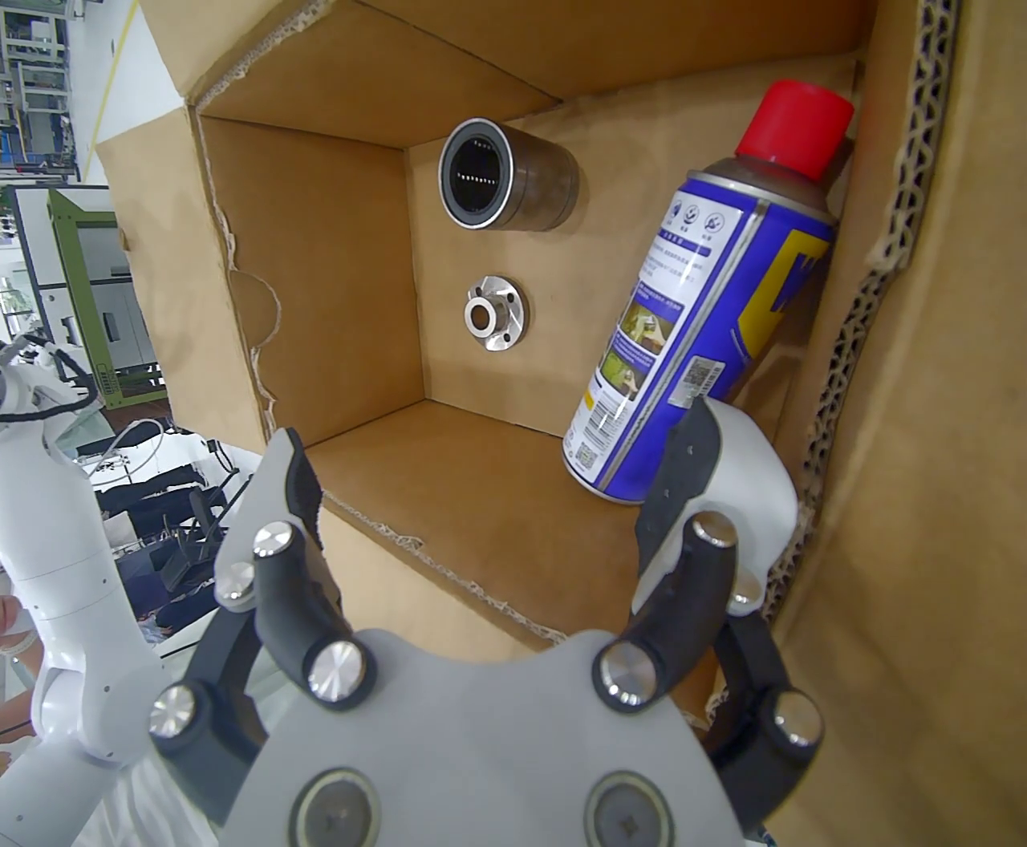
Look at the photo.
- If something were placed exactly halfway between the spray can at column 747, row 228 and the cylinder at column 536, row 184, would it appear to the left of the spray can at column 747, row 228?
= yes
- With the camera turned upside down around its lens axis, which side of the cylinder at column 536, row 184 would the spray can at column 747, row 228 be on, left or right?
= left
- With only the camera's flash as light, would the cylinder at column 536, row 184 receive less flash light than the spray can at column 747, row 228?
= yes
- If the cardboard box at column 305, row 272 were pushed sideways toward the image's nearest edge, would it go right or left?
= left
